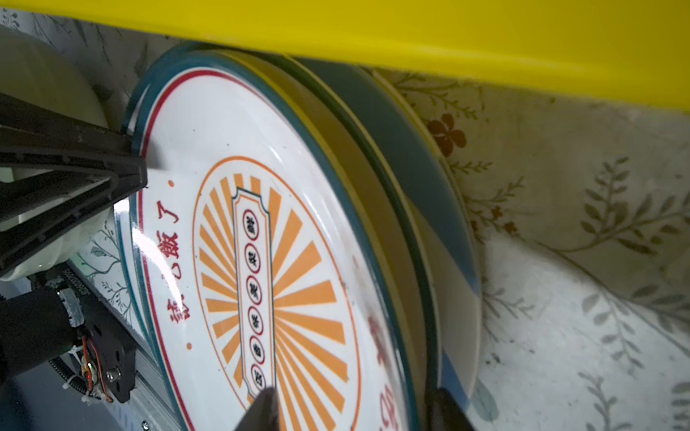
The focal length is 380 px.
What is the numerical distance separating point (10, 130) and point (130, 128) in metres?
0.050

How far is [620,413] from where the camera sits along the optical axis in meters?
0.123

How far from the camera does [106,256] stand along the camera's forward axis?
1.072 ft

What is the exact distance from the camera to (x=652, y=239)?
107 millimetres

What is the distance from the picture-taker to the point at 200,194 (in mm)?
172

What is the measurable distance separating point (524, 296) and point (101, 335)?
0.360 metres

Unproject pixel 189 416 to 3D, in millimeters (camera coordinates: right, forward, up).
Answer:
(-83, 212, -100)

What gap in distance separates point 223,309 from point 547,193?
0.468ft

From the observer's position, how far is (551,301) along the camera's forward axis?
0.128 meters

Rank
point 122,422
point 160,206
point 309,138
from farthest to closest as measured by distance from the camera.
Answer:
point 122,422 → point 160,206 → point 309,138

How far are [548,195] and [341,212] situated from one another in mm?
70

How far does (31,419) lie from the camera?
612mm

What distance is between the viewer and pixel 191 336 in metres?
0.204

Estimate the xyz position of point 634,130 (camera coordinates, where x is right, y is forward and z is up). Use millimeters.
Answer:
(81, 103, 23)

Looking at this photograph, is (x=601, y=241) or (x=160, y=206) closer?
(x=601, y=241)

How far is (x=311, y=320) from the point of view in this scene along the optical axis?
5.27 inches

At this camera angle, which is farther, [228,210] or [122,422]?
[122,422]

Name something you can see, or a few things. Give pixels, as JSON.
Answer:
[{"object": "blue-white striped plate", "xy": [454, 244]}]
